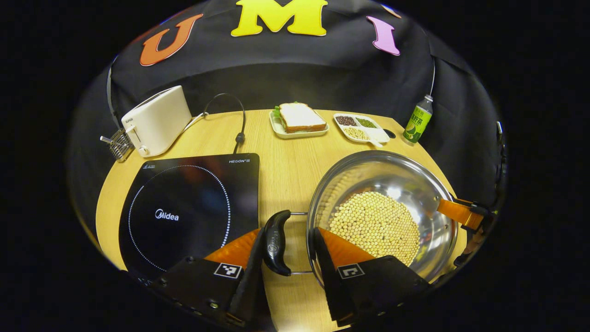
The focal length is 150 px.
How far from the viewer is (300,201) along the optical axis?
0.724ft

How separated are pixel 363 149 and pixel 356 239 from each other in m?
0.247

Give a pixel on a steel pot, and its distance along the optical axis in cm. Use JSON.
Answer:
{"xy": [392, 173], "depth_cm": 19.7}

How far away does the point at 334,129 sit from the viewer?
38.1 centimetres

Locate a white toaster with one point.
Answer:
(157, 120)

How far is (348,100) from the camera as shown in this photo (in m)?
0.529

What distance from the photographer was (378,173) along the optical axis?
0.200 m

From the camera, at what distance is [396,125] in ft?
1.417

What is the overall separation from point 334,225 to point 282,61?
552 millimetres

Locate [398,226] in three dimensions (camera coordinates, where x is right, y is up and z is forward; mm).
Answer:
(159, -100, 163)

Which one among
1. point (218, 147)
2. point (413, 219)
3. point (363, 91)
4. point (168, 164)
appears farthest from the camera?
point (363, 91)

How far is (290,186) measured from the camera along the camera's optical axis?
0.240 meters

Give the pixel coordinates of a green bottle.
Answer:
[418, 120]

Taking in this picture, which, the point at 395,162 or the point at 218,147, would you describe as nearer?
the point at 395,162

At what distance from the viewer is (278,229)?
120mm

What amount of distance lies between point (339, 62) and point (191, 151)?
587 mm

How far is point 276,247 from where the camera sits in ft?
0.345

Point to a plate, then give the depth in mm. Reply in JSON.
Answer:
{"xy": [284, 132], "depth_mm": 343}

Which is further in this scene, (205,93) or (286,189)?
(205,93)

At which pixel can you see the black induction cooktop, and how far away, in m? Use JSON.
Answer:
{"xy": [184, 207], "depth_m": 0.148}

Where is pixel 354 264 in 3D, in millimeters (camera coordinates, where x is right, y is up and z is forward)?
(37, -66, 65)

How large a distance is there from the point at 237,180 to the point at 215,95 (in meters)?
0.451
